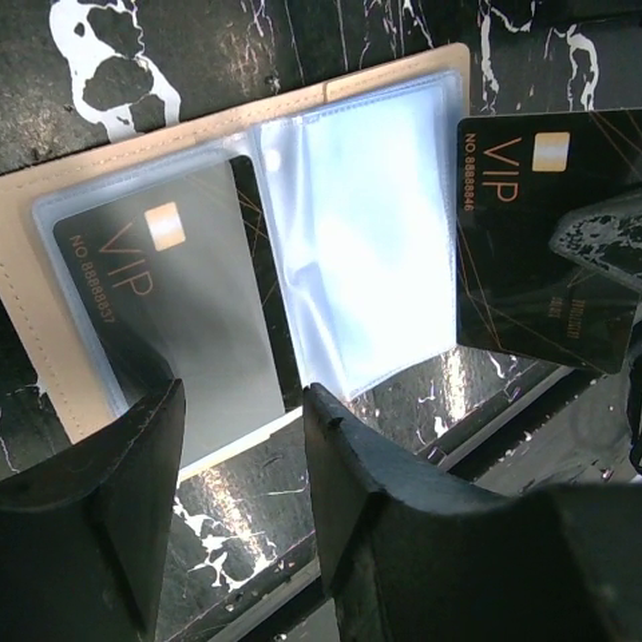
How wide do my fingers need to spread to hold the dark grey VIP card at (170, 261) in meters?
Roughly 0.054 metres.

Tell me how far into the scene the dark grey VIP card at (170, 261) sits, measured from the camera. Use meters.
Roughly 0.142 metres.

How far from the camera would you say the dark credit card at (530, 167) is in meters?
Roughly 0.150 metres.

